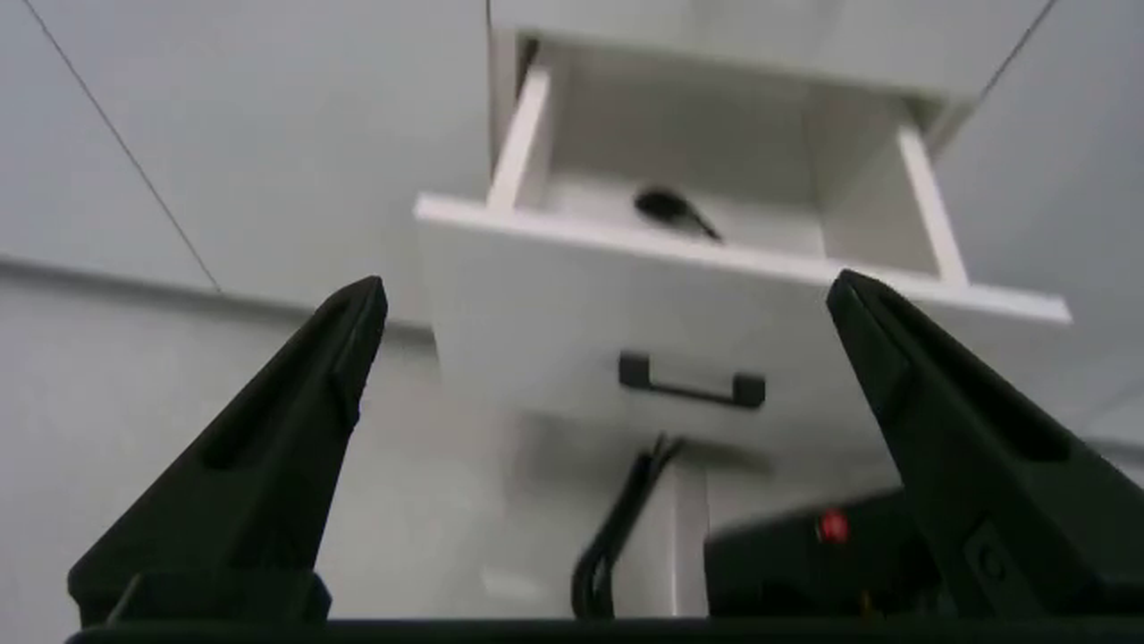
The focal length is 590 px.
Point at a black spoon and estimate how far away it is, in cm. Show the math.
Position in the image: (662, 204)
Edges: (638, 193), (718, 233)
Span in pixels = sqrt((718 - 638)^2 + (233 - 193)^2) = 89 px
Real span: about 8.7 cm
Distance = focal length * real span / span in pixels = 590 * 8.7 / 89 = 57.7 cm
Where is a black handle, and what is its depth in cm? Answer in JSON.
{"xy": [748, 387], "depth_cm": 41.0}
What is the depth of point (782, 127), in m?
0.648
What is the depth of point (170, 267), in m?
0.706
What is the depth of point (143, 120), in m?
0.538
